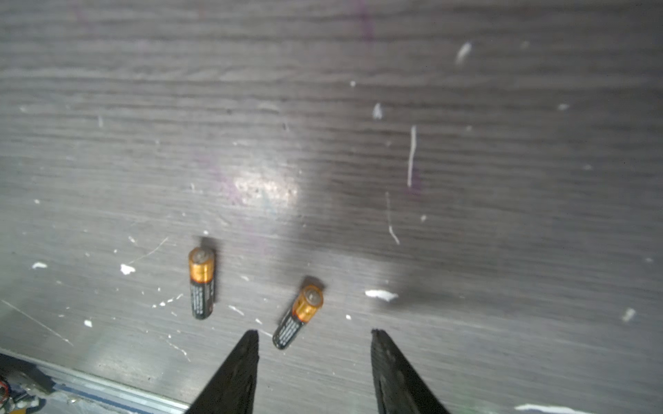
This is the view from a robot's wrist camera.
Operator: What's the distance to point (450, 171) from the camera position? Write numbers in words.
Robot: seven centimetres
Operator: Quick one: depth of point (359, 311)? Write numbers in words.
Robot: eleven centimetres
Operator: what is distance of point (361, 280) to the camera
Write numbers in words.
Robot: ten centimetres
